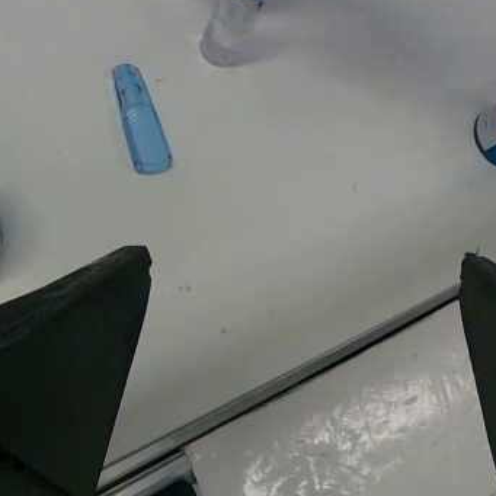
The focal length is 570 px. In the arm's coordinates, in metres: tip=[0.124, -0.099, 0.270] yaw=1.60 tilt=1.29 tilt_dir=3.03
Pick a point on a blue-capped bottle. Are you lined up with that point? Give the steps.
Blue-capped bottle: pixel (242, 0)
Where the gripper would land if lowered vertically: (142, 355)
Gap right in the picture ≈ 0.026 m
Gap up in the picture ≈ 0.228 m
Picture right, in the arm's axes = (cos(yaw), sin(yaw)) = (cos(1.60), sin(1.60)) = (-0.029, 1.000)
Picture up, in the arm's axes = (-sin(yaw), cos(yaw)) = (-1.000, -0.029)
Move = gap right × picture right + gap up × picture up = 0.026 × (-0.029, 1.000) + 0.228 × (-1.000, -0.029) = (-0.229, 0.019) m
New position = tip + move = (0.124, -0.099) + (-0.229, 0.019) = (-0.105, -0.080) m
Length of the move = √((-0.229)² + 0.019²) = 0.230 m
Lined up (within 0.02 m)? 0.230 ≥ 0.02, so no
